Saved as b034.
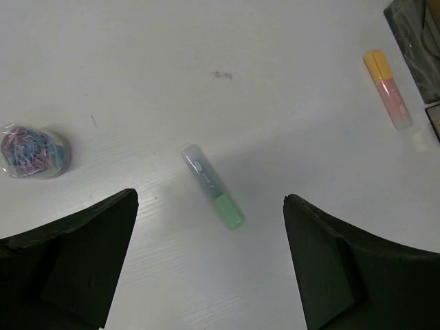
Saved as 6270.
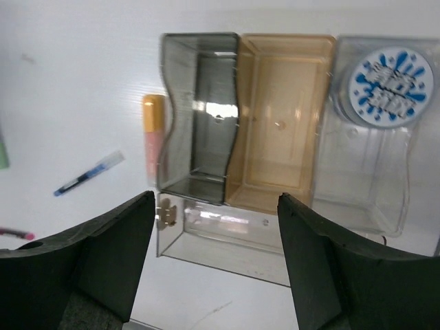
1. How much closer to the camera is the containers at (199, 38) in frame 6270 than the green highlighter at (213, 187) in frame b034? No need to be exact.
4 in
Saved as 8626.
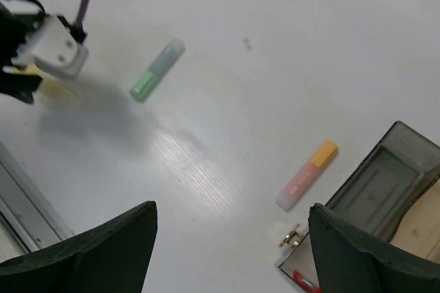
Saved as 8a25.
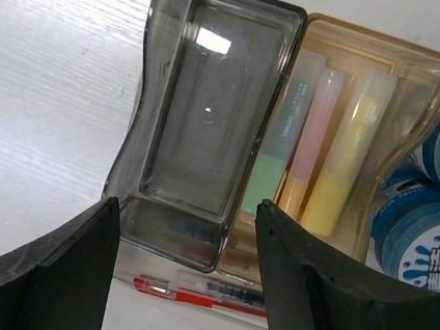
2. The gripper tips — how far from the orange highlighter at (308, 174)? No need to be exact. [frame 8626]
About 11 in
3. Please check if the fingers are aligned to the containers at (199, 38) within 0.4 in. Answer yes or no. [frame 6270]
No
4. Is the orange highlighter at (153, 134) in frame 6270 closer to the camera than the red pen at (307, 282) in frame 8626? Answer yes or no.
Yes
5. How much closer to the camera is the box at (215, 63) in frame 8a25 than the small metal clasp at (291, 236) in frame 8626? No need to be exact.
4 in
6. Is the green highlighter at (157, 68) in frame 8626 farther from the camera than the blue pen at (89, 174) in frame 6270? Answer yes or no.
Yes
